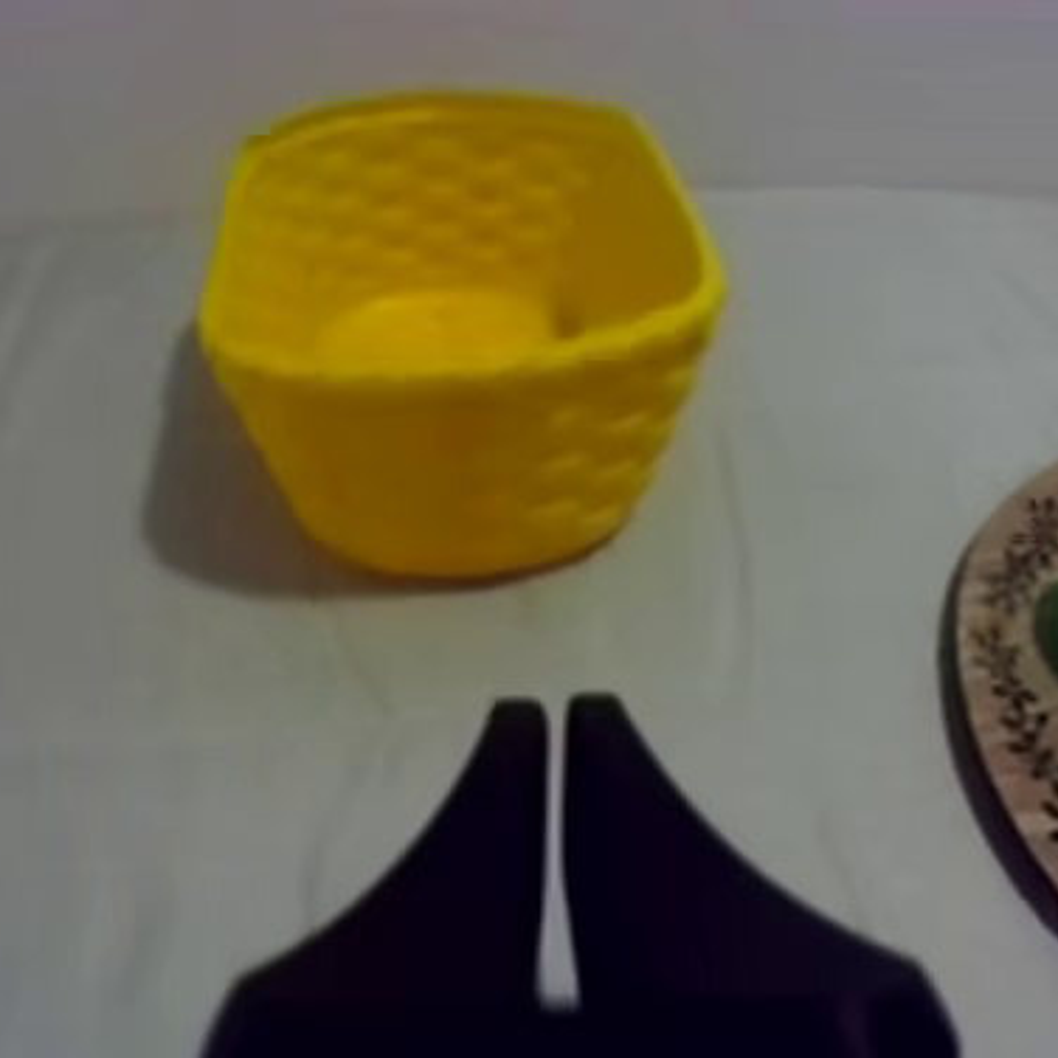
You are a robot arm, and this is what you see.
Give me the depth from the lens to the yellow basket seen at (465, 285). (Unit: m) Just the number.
0.567
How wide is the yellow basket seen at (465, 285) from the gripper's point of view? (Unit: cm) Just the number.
17.5
